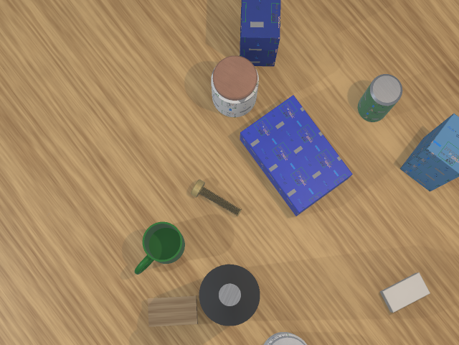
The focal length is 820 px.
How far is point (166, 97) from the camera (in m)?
1.454
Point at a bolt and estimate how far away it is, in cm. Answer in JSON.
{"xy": [213, 197], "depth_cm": 140.6}
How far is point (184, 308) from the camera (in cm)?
137.2
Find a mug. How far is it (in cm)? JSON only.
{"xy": [161, 245], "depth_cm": 141.0}
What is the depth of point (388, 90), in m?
1.320
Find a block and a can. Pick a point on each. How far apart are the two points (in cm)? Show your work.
Block: pixel (404, 292), depth: about 137.7 cm
Can: pixel (379, 98), depth: about 131.8 cm
Gap across the image: about 32.7 cm
Depth gap = 137.7 - 131.8 = 5.9 cm
Distance = sqrt(gap across the image^2 + depth gap^2) = sqrt(32.7^2 + 5.9^2) = 33.2 cm
